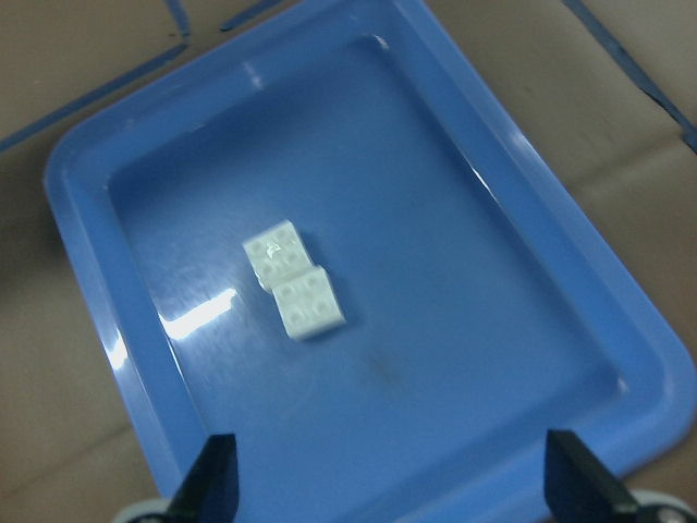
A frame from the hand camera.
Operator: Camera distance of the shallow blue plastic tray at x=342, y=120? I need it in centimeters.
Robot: ~33.8 centimeters
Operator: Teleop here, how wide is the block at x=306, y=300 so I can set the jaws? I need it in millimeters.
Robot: ~32 millimeters
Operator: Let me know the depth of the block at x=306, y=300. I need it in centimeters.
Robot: ~28.5 centimeters
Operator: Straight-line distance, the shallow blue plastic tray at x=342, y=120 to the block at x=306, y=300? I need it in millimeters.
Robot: ~129 millimeters
